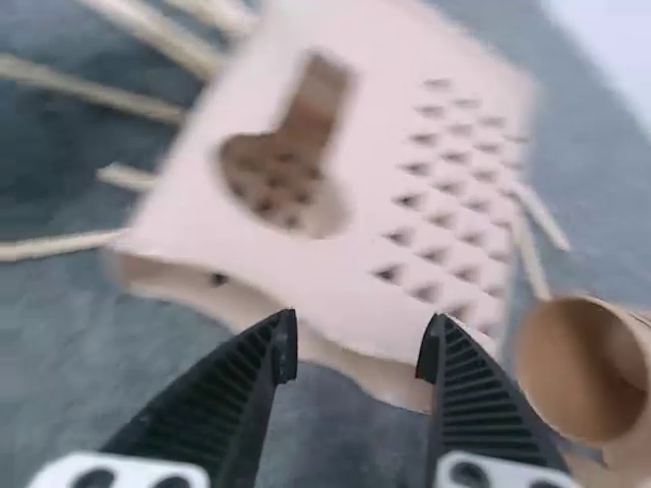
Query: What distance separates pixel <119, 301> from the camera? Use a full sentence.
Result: The range from the camera to pixel <119, 301> is 202 mm.
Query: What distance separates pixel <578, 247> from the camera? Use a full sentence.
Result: The range from the camera to pixel <578, 247> is 340 mm.
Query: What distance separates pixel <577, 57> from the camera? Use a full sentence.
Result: The range from the camera to pixel <577, 57> is 410 mm.
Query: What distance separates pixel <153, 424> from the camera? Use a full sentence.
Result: The range from the camera to pixel <153, 424> is 84 mm.
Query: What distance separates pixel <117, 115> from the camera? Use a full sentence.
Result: The range from the camera to pixel <117, 115> is 228 mm.
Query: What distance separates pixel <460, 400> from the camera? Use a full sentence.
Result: The range from the camera to pixel <460, 400> is 93 mm.
